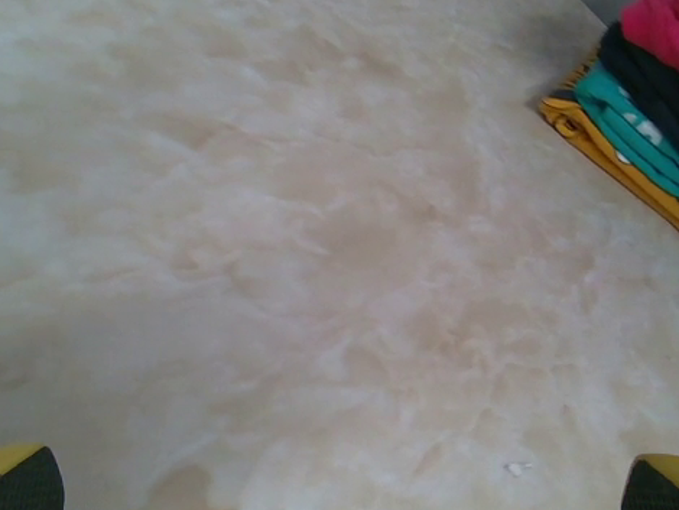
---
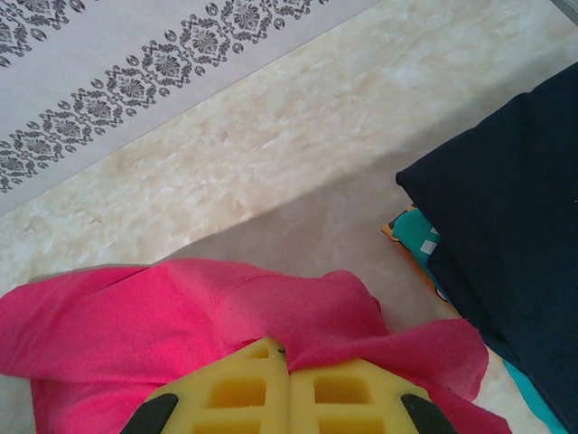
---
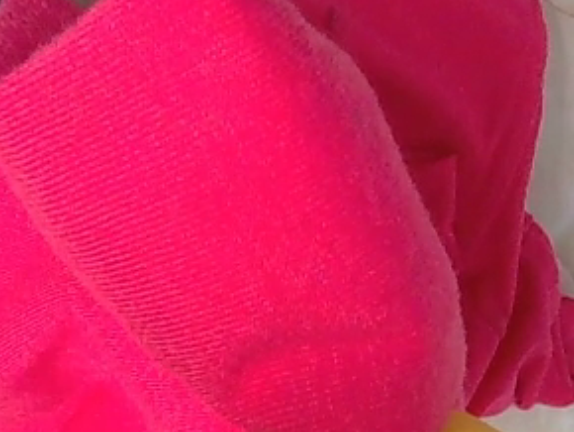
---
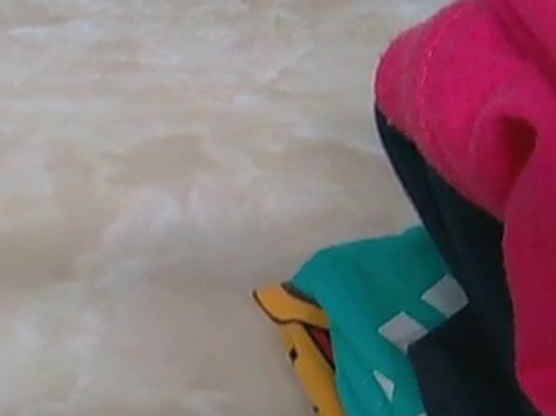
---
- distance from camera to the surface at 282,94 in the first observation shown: 14.1 inches
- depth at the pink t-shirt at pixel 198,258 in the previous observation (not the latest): 2.6 inches
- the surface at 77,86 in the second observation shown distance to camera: 17.7 inches
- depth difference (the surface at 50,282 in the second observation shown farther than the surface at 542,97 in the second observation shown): 9.6 inches
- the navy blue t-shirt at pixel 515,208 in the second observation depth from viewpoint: 8.5 inches
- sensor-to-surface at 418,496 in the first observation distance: 9.7 inches
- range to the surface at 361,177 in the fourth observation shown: 10.6 inches
